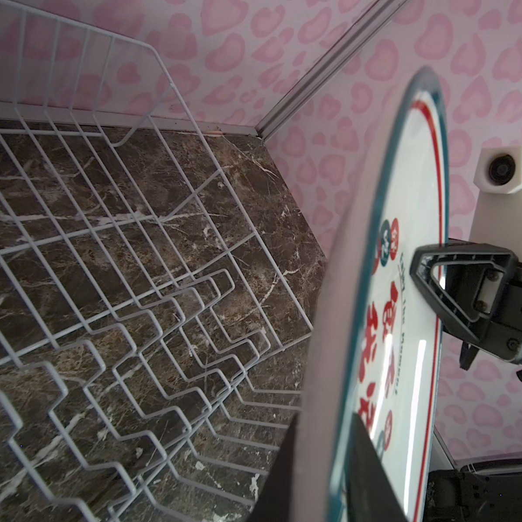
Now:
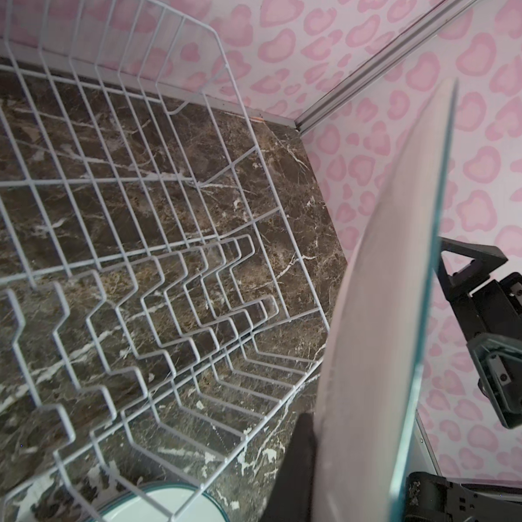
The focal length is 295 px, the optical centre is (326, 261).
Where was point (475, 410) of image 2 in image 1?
[477, 391]
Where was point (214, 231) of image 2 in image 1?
[185, 268]
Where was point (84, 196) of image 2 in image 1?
[25, 263]
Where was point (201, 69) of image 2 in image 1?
[145, 89]
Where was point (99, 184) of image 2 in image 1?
[41, 246]
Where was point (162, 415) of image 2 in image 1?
[158, 492]
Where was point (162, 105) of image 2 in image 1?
[103, 138]
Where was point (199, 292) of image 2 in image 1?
[179, 340]
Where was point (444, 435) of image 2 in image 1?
[450, 419]
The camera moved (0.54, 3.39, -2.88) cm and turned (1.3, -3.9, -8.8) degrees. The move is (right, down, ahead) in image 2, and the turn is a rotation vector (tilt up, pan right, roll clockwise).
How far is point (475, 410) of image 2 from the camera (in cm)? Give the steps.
Match in image 1: (477, 391)
Lens distortion: small, but non-square pixels can throw off triangulation
Depth ≈ 75.9 cm
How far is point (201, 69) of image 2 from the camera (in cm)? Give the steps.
Match in image 1: (145, 89)
Lens distortion: small, but non-square pixels can throw off triangulation
Depth ≈ 48.9 cm
